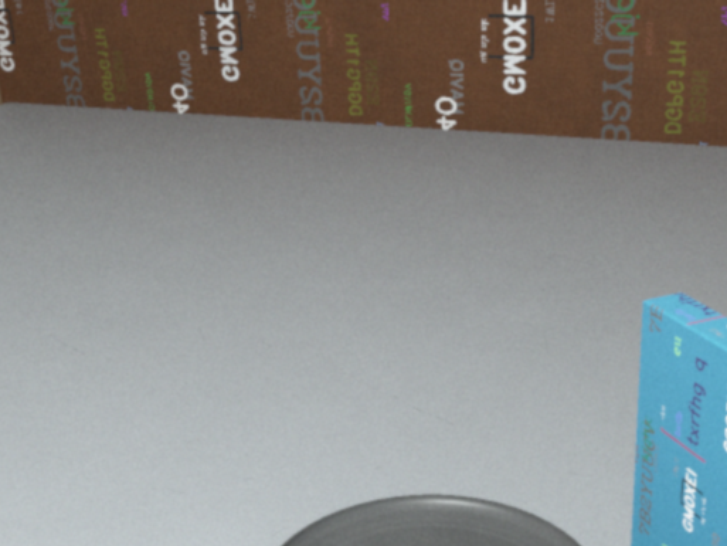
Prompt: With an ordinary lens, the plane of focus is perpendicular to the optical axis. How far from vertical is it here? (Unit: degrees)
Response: 21

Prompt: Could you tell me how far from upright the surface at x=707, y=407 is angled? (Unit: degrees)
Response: 0

